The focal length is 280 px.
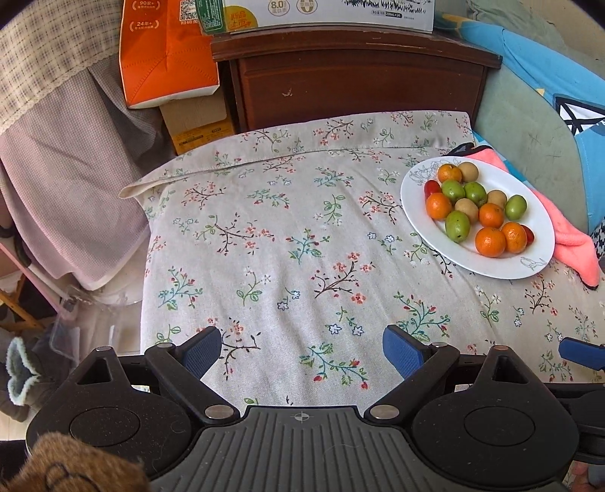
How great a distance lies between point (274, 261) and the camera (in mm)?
265

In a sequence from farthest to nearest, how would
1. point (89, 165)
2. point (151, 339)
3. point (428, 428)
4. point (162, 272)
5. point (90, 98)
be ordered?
point (89, 165) → point (90, 98) → point (162, 272) → point (151, 339) → point (428, 428)

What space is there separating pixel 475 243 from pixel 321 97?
29.6 centimetres

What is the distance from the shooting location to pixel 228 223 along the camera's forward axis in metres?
0.300

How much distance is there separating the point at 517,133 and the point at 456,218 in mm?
315

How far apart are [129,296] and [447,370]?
27.26 inches

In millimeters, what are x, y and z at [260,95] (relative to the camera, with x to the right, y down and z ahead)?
(-62, -237, 349)

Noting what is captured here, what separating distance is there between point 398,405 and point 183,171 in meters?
0.386

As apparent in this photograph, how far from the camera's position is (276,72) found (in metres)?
0.326

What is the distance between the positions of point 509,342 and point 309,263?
0.664ft

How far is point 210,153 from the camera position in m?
0.366

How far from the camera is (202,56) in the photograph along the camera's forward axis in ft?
1.140

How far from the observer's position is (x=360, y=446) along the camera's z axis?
49 millimetres

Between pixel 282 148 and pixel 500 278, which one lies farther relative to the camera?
pixel 282 148

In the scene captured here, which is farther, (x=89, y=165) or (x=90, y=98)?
(x=89, y=165)

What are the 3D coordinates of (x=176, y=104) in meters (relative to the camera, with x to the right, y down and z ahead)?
(-0.232, -0.286, 0.420)

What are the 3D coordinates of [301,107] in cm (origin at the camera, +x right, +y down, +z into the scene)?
(-0.4, -22.9, 37.7)

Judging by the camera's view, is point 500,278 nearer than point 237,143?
Yes

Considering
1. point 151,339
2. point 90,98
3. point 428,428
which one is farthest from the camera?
point 90,98

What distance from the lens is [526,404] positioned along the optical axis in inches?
1.99

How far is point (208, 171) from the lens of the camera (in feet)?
1.198

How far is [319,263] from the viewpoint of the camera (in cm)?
26.2

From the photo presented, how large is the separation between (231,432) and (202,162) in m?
0.377
